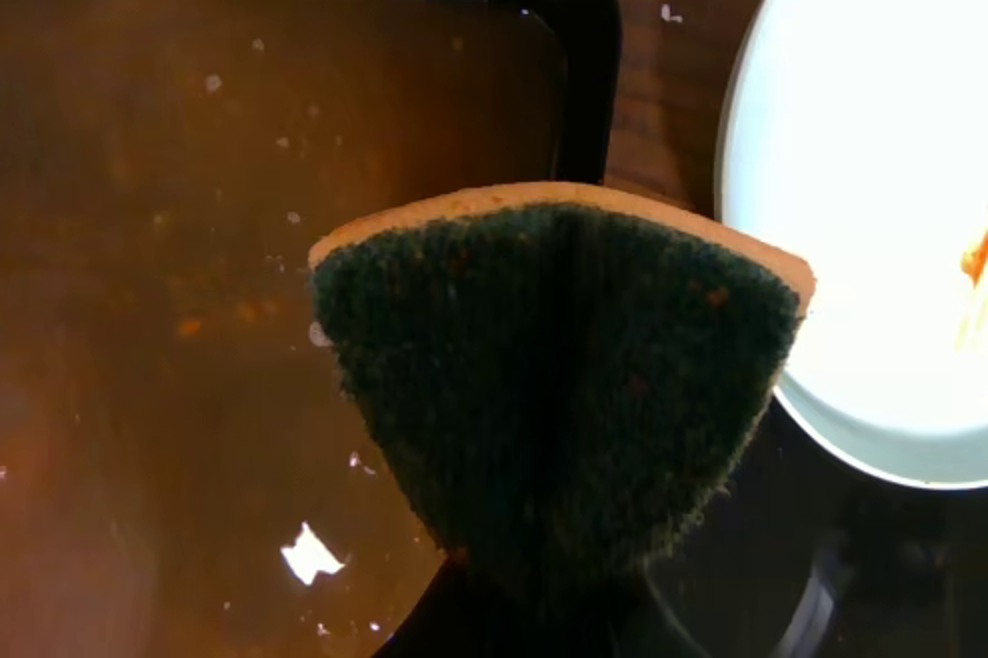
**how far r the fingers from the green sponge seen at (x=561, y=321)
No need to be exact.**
roughly 4 centimetres

